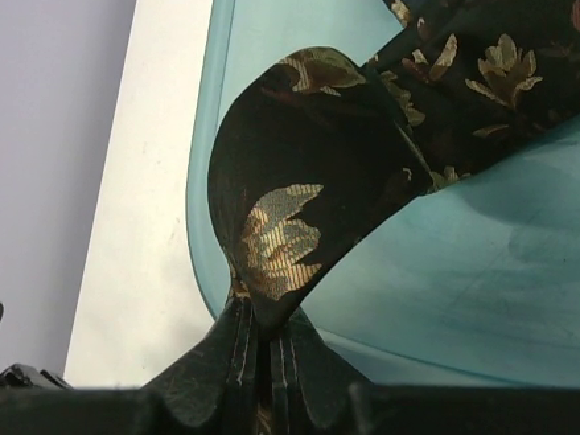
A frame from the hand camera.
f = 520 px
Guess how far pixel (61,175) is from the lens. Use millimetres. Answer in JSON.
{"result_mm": 563}
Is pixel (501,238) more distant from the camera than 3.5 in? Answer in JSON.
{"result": true}
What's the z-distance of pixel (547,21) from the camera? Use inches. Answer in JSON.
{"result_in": 6}
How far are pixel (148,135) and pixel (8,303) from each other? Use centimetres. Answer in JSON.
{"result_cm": 24}
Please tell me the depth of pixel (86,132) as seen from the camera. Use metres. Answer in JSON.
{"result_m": 0.58}
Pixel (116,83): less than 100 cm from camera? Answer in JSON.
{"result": true}
